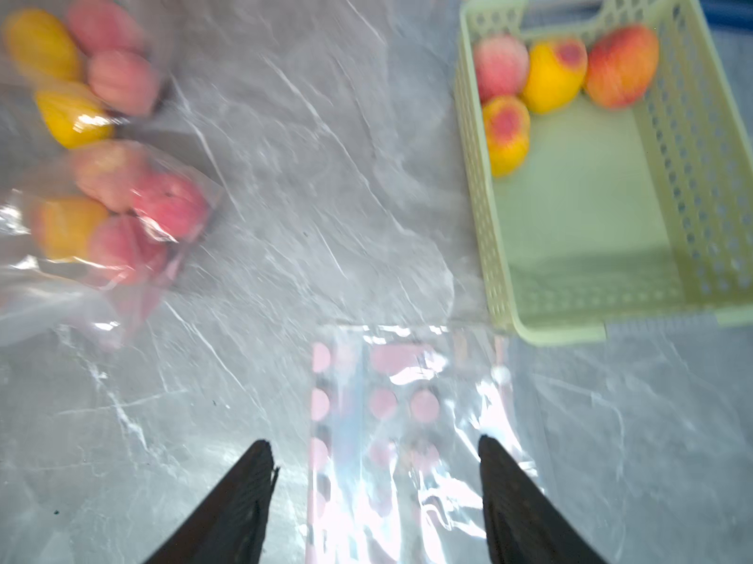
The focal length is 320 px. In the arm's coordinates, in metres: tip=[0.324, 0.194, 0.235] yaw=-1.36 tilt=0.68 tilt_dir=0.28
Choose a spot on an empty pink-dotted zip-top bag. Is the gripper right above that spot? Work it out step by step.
Empty pink-dotted zip-top bag: pixel (403, 400)
Going straight down, the gripper lands at: (389, 384)
Offset right in the picture ≈ 0.012 m
Offset up in the picture ≈ -0.014 m
Picture right, in the arm's axes = (cos(yaw), sin(yaw)) = (cos(-1.36), sin(-1.36)) = (0.209, -0.978)
Picture up, in the arm's axes = (-sin(yaw), cos(yaw)) = (0.978, 0.209)
Move = offset right × picture right + offset up × picture up = 0.012 × (0.209, -0.978) + (-0.014) × (0.978, 0.209) = (-0.011, -0.015) m
New position = tip + move = (0.324, 0.194) + (-0.011, -0.015) = (0.313, 0.179) m
Length of the move = √((-0.011)² + (-0.015)²) = 0.019 m
Lined up (within 0.02 m)? 0.019 < 0.02, so yes
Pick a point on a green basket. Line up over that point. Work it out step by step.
Green basket: pixel (667, 293)
Going straight down, the gripper lands at: (389, 384)
Offset right in the picture ≈ 0.273 m
Offset up in the picture ≈ 0.084 m
Picture right, in the arm's axes = (cos(yaw), sin(yaw)) = (cos(-1.36), sin(-1.36)) = (0.209, -0.978)
Picture up, in the arm's axes = (-sin(yaw), cos(yaw)) = (0.978, 0.209)
Move = offset right × picture right + offset up × picture up = 0.273 × (0.209, -0.978) + 0.084 × (0.978, 0.209) = (0.139, -0.249) m
New position = tip + move = (0.324, 0.194) + (0.139, -0.249) = (0.463, -0.055) m
Length of the move = √(0.139² + (-0.249)²) = 0.285 m
Lined up before the move (within 0.02 m)? 0.285 ≥ 0.02, so no
